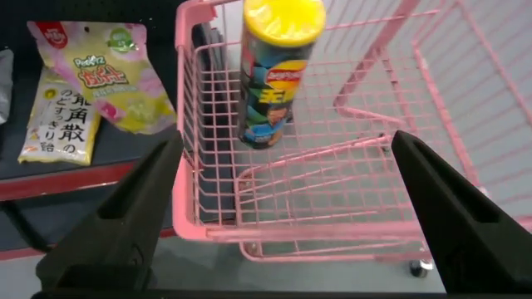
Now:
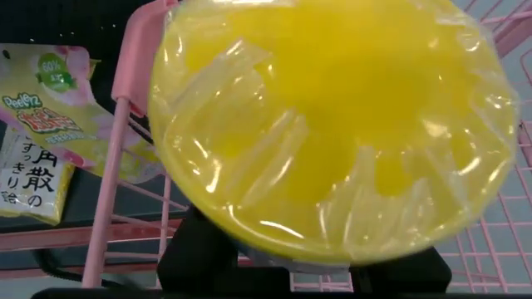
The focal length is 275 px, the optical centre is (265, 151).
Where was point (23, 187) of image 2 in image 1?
[59, 138]
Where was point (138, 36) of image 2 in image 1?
[184, 17]
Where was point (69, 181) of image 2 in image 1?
[95, 134]
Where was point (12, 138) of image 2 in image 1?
[45, 104]
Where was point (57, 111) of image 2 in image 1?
[116, 67]
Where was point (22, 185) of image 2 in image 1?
[58, 137]
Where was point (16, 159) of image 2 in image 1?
[50, 118]
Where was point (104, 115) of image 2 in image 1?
[150, 69]
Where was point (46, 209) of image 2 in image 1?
[78, 155]
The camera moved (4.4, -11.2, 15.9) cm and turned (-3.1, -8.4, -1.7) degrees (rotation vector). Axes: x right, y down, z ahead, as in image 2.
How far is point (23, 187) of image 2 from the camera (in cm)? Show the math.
Same point in image 1: (59, 138)
Lens distortion: small
Without the rotation = (59, 138) rotated by (3.1, 8.4, 1.7) degrees = (116, 120)
Parallax in x = 116 - 23 = 93 px
Pixels from centre = 116 - 265 = -149 px
Depth = (focal length × move right - pixels from centre × move ahead) / parallax = (275 × 4.4 - (-149) × 15.9) / 93 = (1210 - (-2369.1)) / 93 = 3579.1 / 93 = 38.5 cm
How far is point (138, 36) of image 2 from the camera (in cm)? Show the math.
Same point in image 1: (184, 17)
Lens distortion: small
Without the rotation = (184, 17) rotated by (3.1, 8.4, 1.7) degrees = (229, 1)
Parallax in x = 229 - 138 = 91 px
Pixels from centre = 229 - 265 = -36 px
Depth = (focal length × move right - pixels from centre × move ahead) / parallax = (275 × 4.4 - (-36) × 15.9) / 91 = (1210 - (-572.4)) / 91 = 1782.4 / 91 = 19.6 cm
